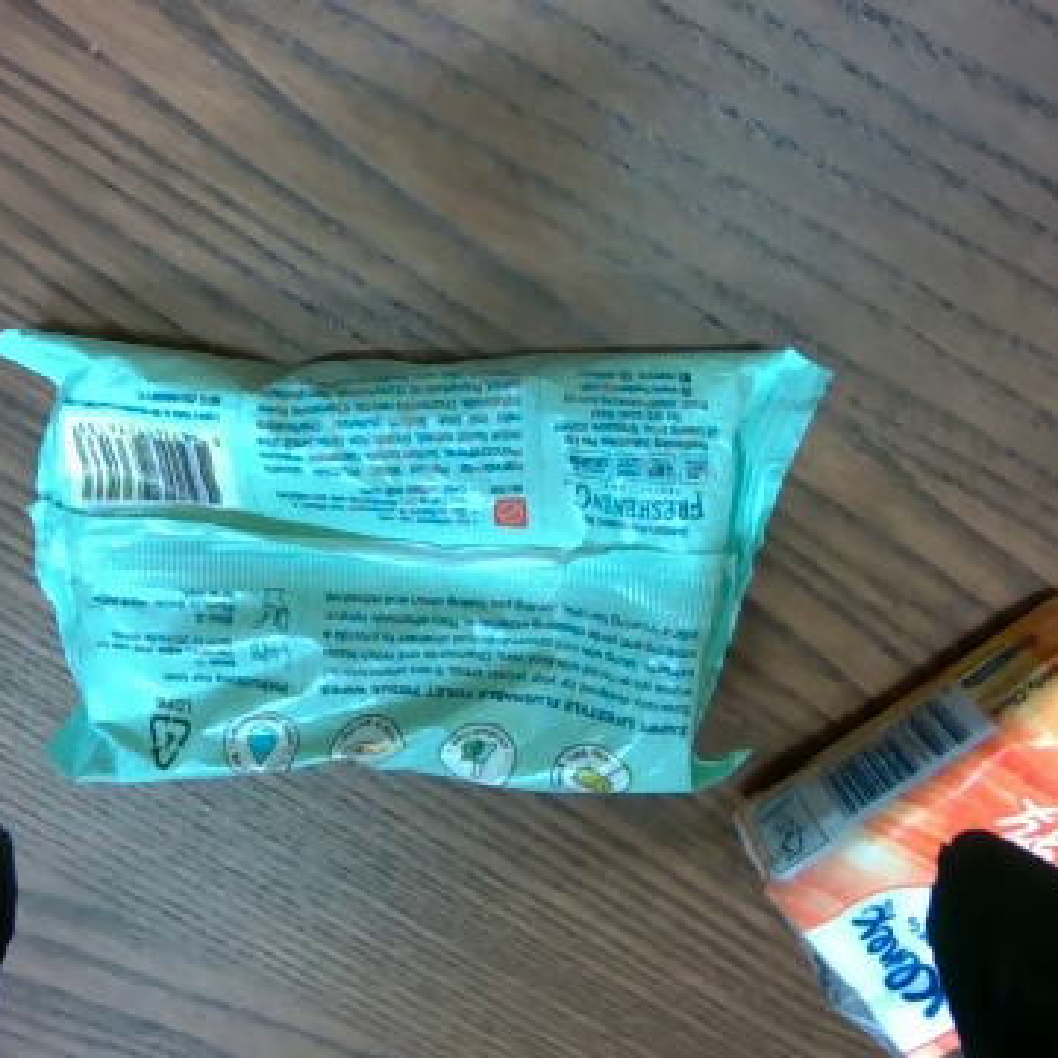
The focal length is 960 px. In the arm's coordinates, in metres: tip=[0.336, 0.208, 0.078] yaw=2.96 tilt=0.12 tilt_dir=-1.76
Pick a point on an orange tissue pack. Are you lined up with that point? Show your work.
Orange tissue pack: at (1021, 809)
Where the gripper would land: (480, 624)
Offset right in the image ~ 0.091 m
Offset up in the image ~ -0.032 m
Image right, in the arm's axes = (cos(yaw), sin(yaw)) = (cos(2.96), sin(2.96)) = (-0.984, 0.181)
Image up, in the arm's axes = (-sin(yaw), cos(yaw)) = (-0.181, -0.984)
Move = offset right * image right + offset up * image up = 0.091 * (-0.984, 0.181) + (-0.032) * (-0.181, -0.984) = (-0.084, 0.048) m
Goal = tip + move = (0.336, 0.208) + (-0.084, 0.048) = (0.252, 0.256) m
Length of the move = sqrt((-0.084)**2 + 0.048**2) = 0.097 m
Lined up (within 0.02 m)? 0.097 >= 0.02, so no
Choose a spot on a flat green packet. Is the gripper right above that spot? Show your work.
Flat green packet: at (401, 574)
Where the gripper would land: (480, 624)
Offset right in the image ~ -0.013 m
Offset up in the image ~ 0.008 m
Image right, in the arm's axes = (cos(yaw), sin(yaw)) = (cos(2.96), sin(2.96)) = (-0.984, 0.181)
Image up, in the arm's axes = (-sin(yaw), cos(yaw)) = (-0.181, -0.984)
Move = offset right * image right + offset up * image up = -0.013 * (-0.984, 0.181) + 0.008 * (-0.181, -0.984) = (0.011, -0.010) m
Goal = tip + move = (0.336, 0.208) + (0.011, -0.010) = (0.347, 0.198) m
Length of the move = sqrt(0.011**2 + (-0.010)**2) = 0.015 m
Lined up (within 0.02 m)? 0.015 < 0.02, so yes
